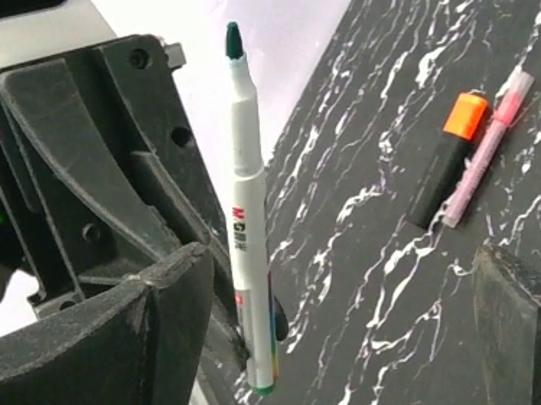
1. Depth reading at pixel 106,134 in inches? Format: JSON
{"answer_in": 9.0}
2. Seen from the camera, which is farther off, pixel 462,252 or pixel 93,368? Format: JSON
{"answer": "pixel 462,252"}
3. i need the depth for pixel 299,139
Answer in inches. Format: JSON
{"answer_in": 28.9}
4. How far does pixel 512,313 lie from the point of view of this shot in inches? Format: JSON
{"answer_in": 4.2}
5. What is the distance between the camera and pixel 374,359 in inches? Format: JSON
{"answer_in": 17.4}
